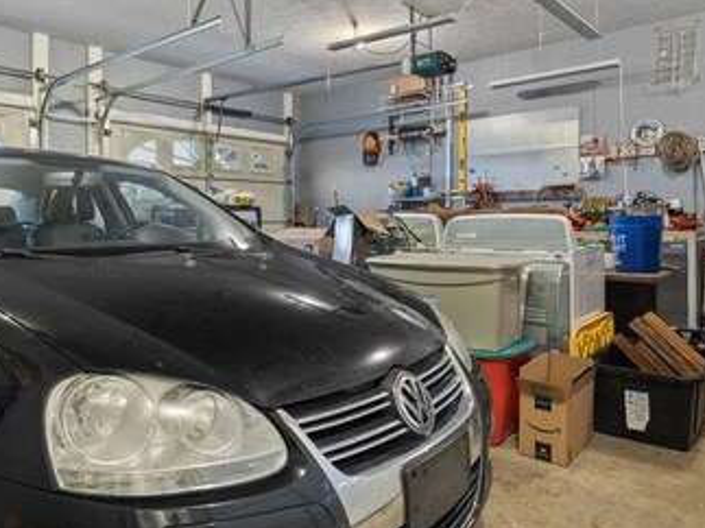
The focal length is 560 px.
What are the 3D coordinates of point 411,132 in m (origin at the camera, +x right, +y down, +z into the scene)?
(0.76, -1.80, 7.66)

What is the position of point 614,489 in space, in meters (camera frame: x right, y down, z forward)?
(1.03, 0.89, 2.42)

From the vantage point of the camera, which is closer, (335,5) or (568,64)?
(335,5)

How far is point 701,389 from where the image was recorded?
293 cm

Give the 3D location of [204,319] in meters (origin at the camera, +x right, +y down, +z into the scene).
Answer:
(-0.32, 0.11, 1.17)

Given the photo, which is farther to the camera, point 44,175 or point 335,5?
point 335,5

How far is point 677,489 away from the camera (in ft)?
8.04

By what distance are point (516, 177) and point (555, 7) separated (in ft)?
8.69

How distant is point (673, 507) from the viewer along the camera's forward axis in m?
2.30

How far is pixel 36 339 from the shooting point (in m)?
0.96

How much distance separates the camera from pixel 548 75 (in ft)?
19.1

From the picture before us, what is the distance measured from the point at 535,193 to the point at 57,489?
21.4 feet

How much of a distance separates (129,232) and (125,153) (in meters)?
5.09

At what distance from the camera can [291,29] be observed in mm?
5676

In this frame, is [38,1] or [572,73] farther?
[572,73]

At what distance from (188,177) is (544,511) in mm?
5902

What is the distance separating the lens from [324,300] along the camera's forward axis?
143cm

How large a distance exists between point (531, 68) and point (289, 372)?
657 cm

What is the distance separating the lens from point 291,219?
8.65 metres

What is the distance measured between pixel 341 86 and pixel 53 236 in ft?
23.9

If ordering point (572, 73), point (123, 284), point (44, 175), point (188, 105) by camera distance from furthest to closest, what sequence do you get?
point (188, 105) > point (572, 73) > point (44, 175) > point (123, 284)

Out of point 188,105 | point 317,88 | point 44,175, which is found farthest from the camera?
point 317,88

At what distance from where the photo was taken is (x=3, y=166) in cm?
173
